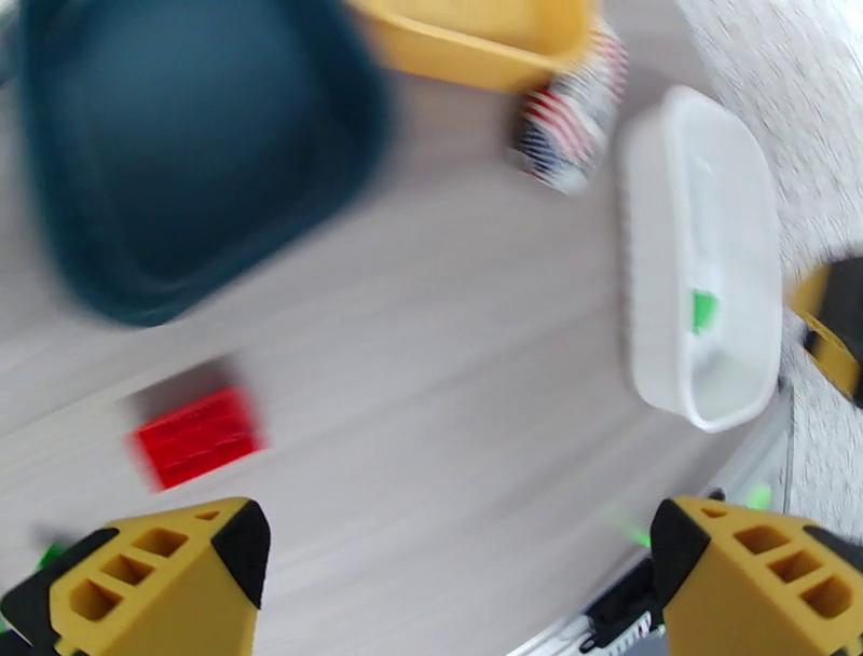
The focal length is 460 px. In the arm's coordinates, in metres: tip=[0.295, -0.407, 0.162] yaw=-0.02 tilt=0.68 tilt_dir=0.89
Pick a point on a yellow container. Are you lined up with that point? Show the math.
Yellow container: pixel (487, 44)
Where the gripper would land, going straight down: (318, 423)
Gap right in the image ~ 0.055 m
Gap up in the image ~ 0.183 m
Image right, in the arm's axes = (cos(yaw), sin(yaw)) = (cos(-0.02), sin(-0.02)) = (1.000, -0.020)
Image up, in the arm's axes = (-sin(yaw), cos(yaw)) = (0.020, 1.000)
Move = gap right * image right + gap up * image up = 0.055 * (1.000, -0.020) + 0.183 * (0.020, 1.000) = (0.059, 0.182) m
New position = tip + move = (0.295, -0.407) + (0.059, 0.182) = (0.354, -0.225) m
Distance to move = sqrt(0.059**2 + 0.182**2) = 0.191 m
Lined up (within 0.02 m)? 0.191 >= 0.02, so no
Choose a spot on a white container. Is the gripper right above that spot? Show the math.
White container: pixel (694, 165)
Where the gripper would land, going straight down: (318, 423)
Gap right in the image ~ 0.317 m
Gap up in the image ~ 0.201 m
Image right, in the arm's axes = (cos(yaw), sin(yaw)) = (cos(-0.02), sin(-0.02)) = (1.000, -0.020)
Image up, in the arm's axes = (-sin(yaw), cos(yaw)) = (0.020, 1.000)
Move = gap right * image right + gap up * image up = 0.317 * (1.000, -0.020) + 0.201 * (0.020, 1.000) = (0.321, 0.195) m
New position = tip + move = (0.295, -0.407) + (0.321, 0.195) = (0.616, -0.212) m
Distance to move = sqrt(0.321**2 + 0.195**2) = 0.376 m
Lined up (within 0.02 m)? 0.376 >= 0.02, so no
